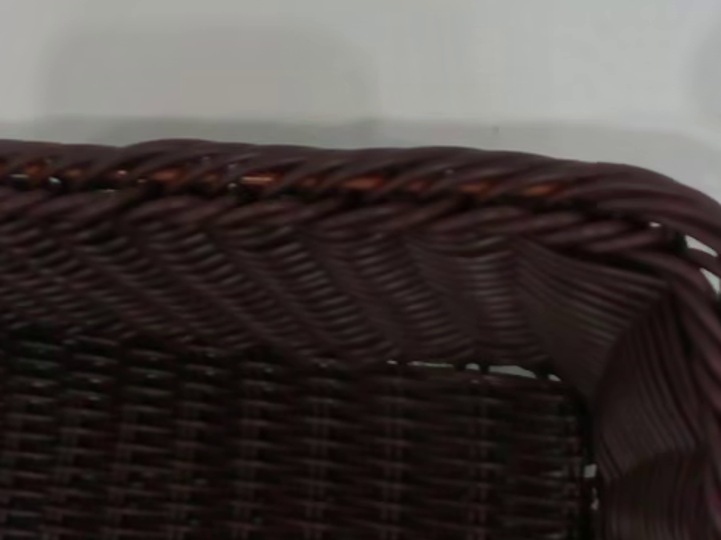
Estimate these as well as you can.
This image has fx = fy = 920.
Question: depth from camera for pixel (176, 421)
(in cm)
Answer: 27.9 cm.

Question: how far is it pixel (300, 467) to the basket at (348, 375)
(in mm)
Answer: 30 mm.

